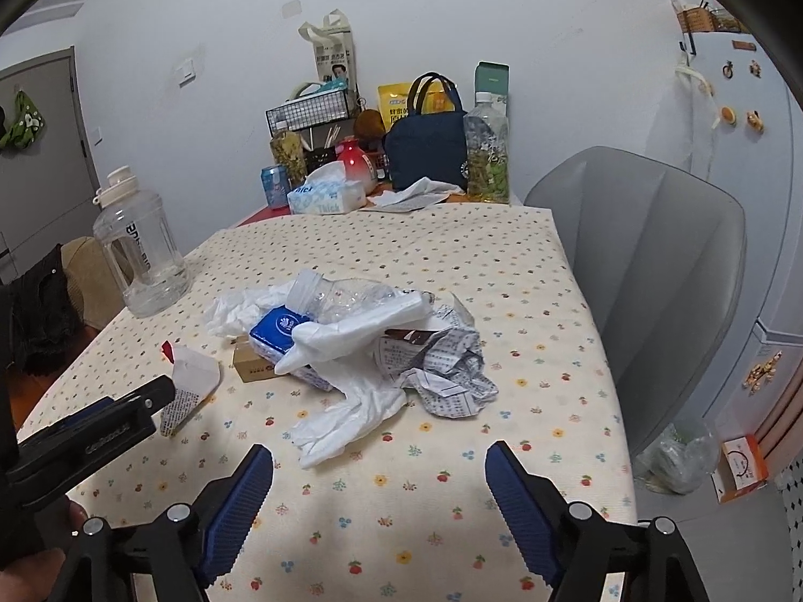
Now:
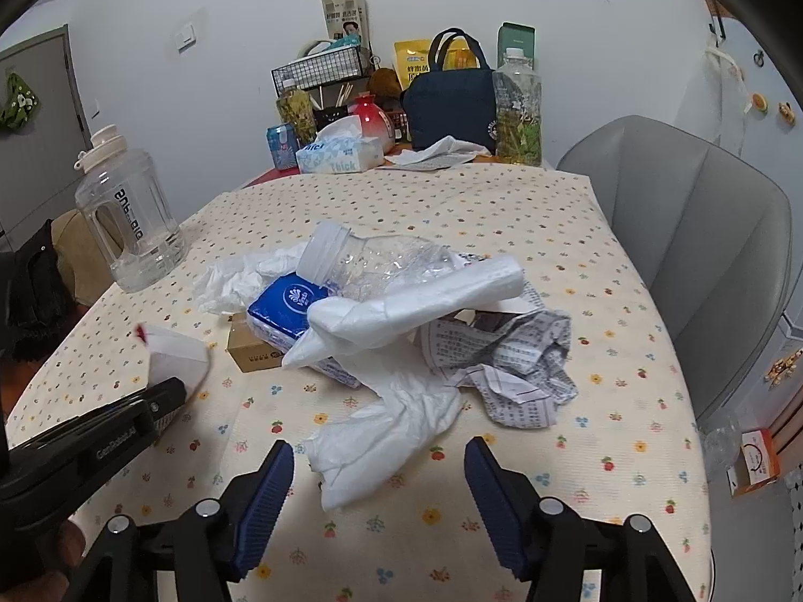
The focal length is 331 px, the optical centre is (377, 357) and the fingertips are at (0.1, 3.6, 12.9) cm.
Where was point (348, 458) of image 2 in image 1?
[319, 435]
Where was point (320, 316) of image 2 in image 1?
[298, 334]
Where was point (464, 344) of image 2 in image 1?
[402, 355]
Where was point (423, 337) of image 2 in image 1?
[376, 352]
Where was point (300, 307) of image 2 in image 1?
[288, 331]
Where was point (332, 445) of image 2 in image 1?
[309, 427]
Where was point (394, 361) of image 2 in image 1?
[353, 369]
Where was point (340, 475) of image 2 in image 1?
[313, 447]
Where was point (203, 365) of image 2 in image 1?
[216, 376]
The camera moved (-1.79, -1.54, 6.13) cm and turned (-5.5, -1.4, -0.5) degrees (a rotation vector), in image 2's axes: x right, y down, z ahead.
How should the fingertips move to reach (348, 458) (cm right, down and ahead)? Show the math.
Same point in image 1: (319, 435)
Lens distortion: small
Corrected for the turn = (319, 435) rotated by (5.5, 1.4, 0.5) degrees = (328, 401)
Disparity in y = 401 - 458 = -57 px
Pixels from centre = 401 - 357 = 44 px
Depth = (focal length · move down - pixels from centre · move ahead) / disparity = (331 · (-1.54) - 44 · 6.13) / (-57) = (-509.74 - 269.72) / (-57) = -779.46 / (-57) = 13.7 cm
Right of the camera ≈ -1.2 cm
Down from the camera ≈ 4.4 cm
Offset = (right, down, depth) - fingertips = (-1.2, 4.4, 13.7) - (0.1, 3.6, 12.9) = (-1.3, 0.8, 0.8) cm
Between the fingers? maybe
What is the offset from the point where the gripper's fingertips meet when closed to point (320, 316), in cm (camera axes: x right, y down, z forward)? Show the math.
Same point in image 1: (298, 334)
Lens distortion: small
Corrected for the turn = (298, 334) rotated by (5.5, 1.4, 0.5) degrees = (306, 301)
Disparity in y = 301 - 316 = -15 px
Pixels from centre = 301 - 357 = -56 px
Depth = (focal length · move down - pixels from centre · move ahead) / disparity = (331 · (-1.54) - (-56) · 6.13) / (-15) = (-509.74 - (-343.28)) / (-15) = -166.46 / (-15) = 11.1 cm
Right of the camera = (x - centre x) · depth / focal length = (320 - 377) · 11.1 / 331 = -1.9 cm
Down from the camera = (y - centre y) · depth / focal length = (316 - 357) · 11.1 / 331 = -1.4 cm
Offset = (right, down, depth) - fingertips = (-1.9, -1.4, 11.1) - (0.1, 3.6, 12.9) = (-2.0, -5.0, -1.8) cm
Between the fingers? no
